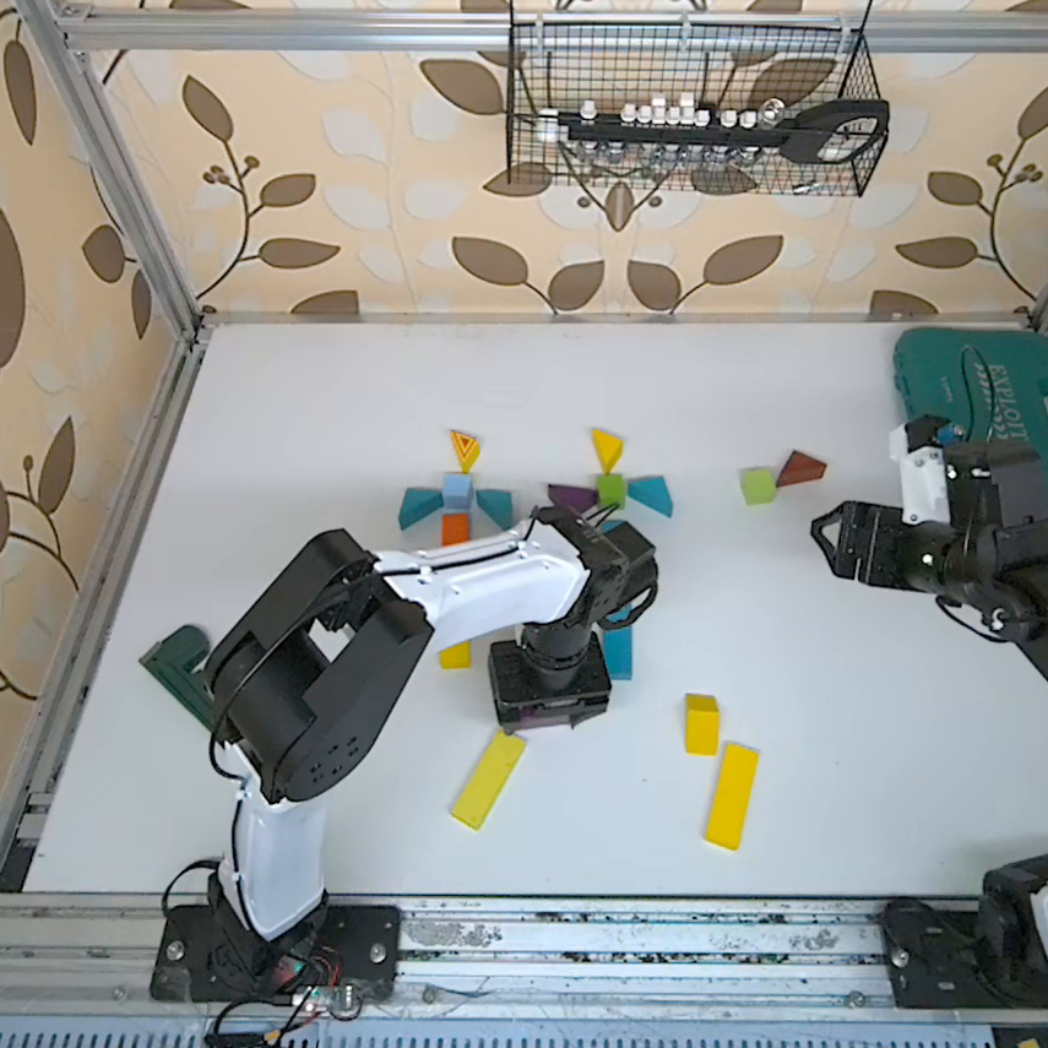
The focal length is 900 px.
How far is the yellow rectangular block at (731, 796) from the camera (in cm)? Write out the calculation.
Real size ~ 9.6 cm
Edges: (719, 848), (743, 743)
Size in the image = sqrt((743 - 719)**2 + (848 - 743)**2) = 108 px
Distance = focal length * real size / size in the image = 900 * 9.6 / 108 = 80.0 cm
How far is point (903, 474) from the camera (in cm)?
75.6
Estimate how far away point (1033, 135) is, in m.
1.05
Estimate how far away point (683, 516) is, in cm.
103.7
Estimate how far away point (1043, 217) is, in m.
1.12
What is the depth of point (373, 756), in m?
0.54
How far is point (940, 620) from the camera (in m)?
0.72
